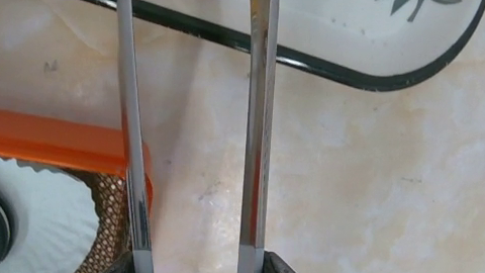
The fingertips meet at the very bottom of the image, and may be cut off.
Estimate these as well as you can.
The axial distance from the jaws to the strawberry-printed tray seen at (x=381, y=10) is 11.0 cm.
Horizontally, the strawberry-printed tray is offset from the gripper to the right.
